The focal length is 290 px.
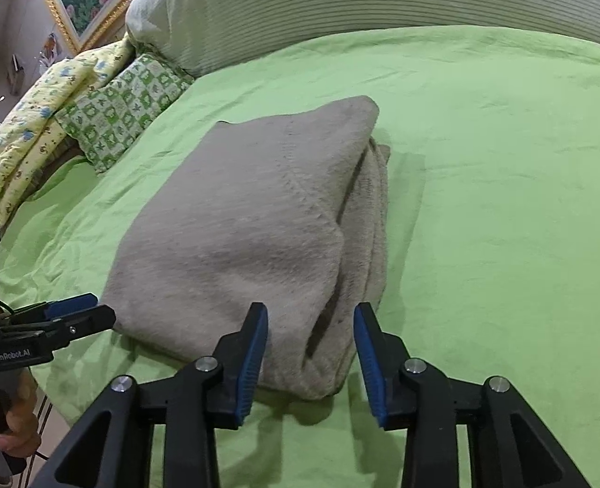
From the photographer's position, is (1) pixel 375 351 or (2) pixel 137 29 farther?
(2) pixel 137 29

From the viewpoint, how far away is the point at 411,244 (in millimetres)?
200

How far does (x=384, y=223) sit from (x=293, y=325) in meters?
0.118

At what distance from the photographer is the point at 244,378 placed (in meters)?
0.078

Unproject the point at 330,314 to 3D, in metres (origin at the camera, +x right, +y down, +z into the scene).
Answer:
(0.017, 0.040, 0.160)

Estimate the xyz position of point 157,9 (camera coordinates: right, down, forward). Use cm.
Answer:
(-36.6, -58.2, 48.3)

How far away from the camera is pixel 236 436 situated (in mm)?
162

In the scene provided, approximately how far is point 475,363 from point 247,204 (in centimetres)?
17.6

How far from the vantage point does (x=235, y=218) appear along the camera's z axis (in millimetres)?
191

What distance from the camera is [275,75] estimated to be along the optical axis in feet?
1.661

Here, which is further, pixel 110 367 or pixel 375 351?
pixel 110 367

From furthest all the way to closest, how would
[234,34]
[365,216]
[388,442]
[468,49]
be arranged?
[234,34] → [468,49] → [365,216] → [388,442]

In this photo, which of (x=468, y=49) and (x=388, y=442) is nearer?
(x=388, y=442)

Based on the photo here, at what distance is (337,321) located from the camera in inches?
6.25

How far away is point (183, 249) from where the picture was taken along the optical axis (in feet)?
0.649

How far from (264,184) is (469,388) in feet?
0.591

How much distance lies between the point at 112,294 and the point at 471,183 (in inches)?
12.75

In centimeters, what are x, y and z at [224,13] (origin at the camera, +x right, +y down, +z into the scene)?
(-17.1, -50.1, 47.2)

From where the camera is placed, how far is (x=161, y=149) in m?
0.489

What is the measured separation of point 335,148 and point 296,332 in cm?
14.6

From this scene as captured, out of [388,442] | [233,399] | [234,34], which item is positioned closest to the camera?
[233,399]

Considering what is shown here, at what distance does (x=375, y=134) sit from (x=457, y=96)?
125mm

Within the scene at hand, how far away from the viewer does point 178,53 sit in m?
0.592
